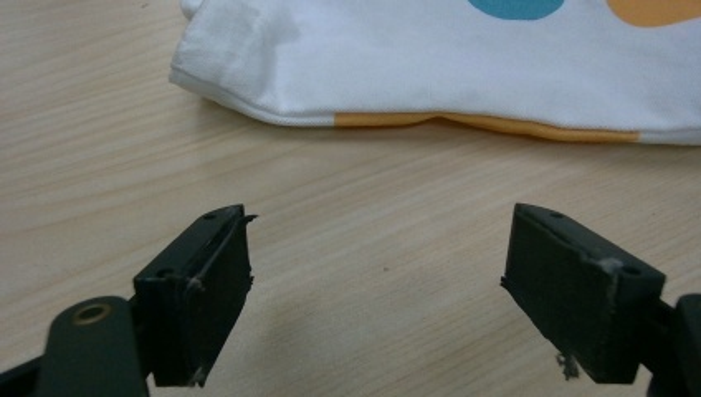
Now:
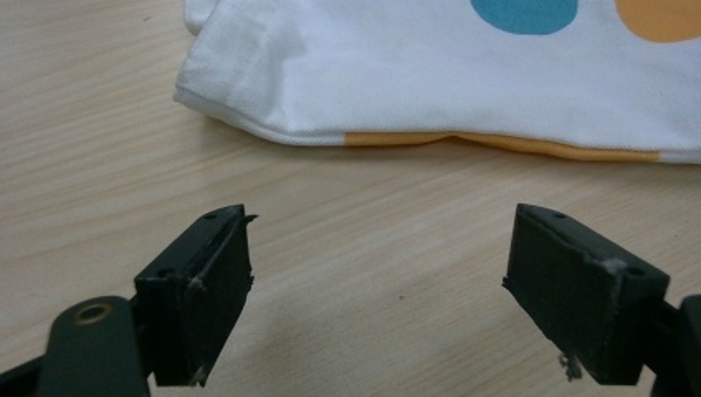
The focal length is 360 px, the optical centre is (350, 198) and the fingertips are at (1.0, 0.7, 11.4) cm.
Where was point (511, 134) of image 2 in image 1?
[495, 115]
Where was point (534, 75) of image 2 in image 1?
[520, 57]
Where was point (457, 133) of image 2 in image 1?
[442, 113]
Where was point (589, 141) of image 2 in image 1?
[571, 121]
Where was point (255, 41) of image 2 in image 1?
[248, 25]
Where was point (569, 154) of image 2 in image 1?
[552, 135]
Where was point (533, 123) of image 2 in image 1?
[517, 104]
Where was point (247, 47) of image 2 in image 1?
[240, 30]
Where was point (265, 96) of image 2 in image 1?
[257, 78]
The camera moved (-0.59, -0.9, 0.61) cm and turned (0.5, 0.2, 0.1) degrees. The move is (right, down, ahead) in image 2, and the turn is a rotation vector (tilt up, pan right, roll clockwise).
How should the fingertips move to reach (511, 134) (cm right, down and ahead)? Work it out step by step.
Same point in image 1: (495, 115)
Lens distortion: small
Corrected for the turn = (495, 115) rotated by (-0.5, -0.2, -0.1) degrees = (493, 118)
Disparity in x = 493 − 511 = -18 px
Pixels from centre = 493 − 350 = 143 px
Depth = (focal length × move right − pixels from centre × move ahead) / disparity = (360 × (-0.59) − 143 × 0.61) / (-18) = (-212.4 − 87.23) / (-18) = -299.63 / (-18) = 16.6 cm
Right of the camera = (x − centre x) × depth / focal length = (511 − 350) × 16.6 / 360 = 7.4 cm
Down from the camera = (y − centre y) × depth / focal length = (134 − 198) × 16.6 / 360 = -3.0 cm
Offset = (right, down, depth) − fingertips = (7.4, -3.0, 16.6) − (1.0, 0.7, 11.4) = (6.4, -3.7, 5.2) cm
Between the fingers? no
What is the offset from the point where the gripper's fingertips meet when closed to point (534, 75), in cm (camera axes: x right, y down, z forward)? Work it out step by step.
Same point in image 1: (520, 57)
Lens distortion: small, but the shift is too small to rely on once the turn is undone
Depth by eye ≈ 19.2 cm
Right of the camera ≈ 9.9 cm
Down from the camera ≈ -6.7 cm
Offset = (right, down, depth) − fingertips = (9.9, -6.7, 19.2) − (1.0, 0.7, 11.4) = (8.9, -7.4, 7.8) cm
Between the fingers? no
